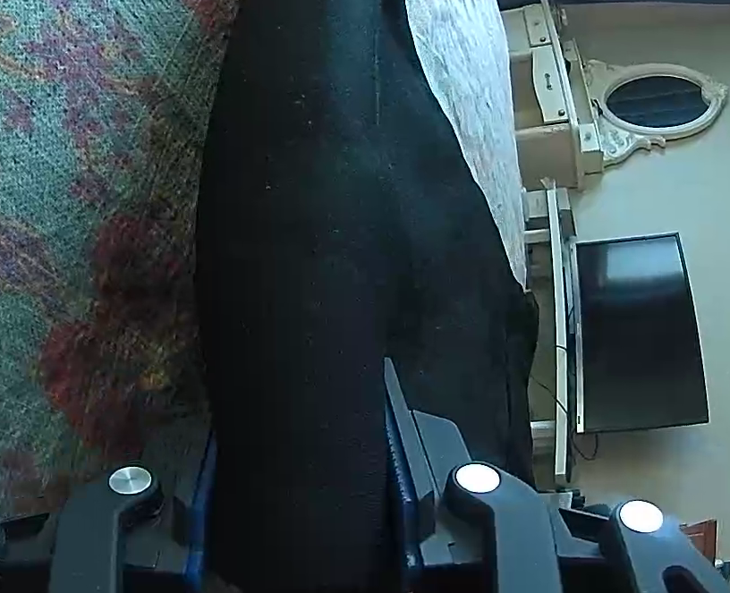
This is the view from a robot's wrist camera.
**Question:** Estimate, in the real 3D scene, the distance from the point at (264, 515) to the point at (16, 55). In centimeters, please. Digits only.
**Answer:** 9.7

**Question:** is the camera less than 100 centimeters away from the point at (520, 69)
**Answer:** no

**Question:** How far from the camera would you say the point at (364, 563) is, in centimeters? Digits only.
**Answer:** 8.4

